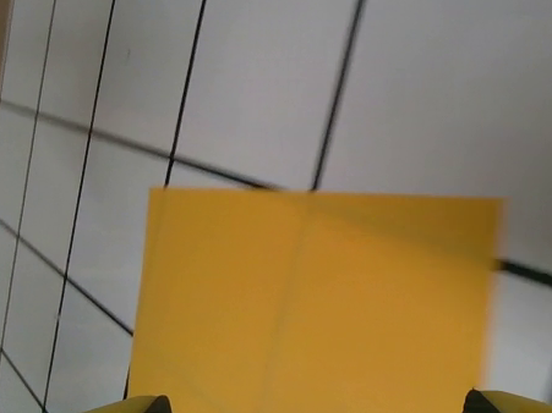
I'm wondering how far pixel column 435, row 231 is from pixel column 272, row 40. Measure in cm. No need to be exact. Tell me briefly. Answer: Taking depth into account, pixel column 272, row 40 and pixel column 435, row 231 are 11 centimetres apart.
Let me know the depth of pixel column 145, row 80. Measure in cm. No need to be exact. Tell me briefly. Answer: Pixel column 145, row 80 has a depth from the camera of 28 centimetres.
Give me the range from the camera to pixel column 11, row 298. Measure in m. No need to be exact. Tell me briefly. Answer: Looking through the camera, pixel column 11, row 298 is about 0.41 metres away.
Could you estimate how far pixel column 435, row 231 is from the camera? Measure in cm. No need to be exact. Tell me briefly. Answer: Pixel column 435, row 231 sits 15 centimetres from the camera.
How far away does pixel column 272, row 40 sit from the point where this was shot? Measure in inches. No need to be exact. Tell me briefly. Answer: The camera is separated from pixel column 272, row 40 by 8 inches.
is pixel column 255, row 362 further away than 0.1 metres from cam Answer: Yes.
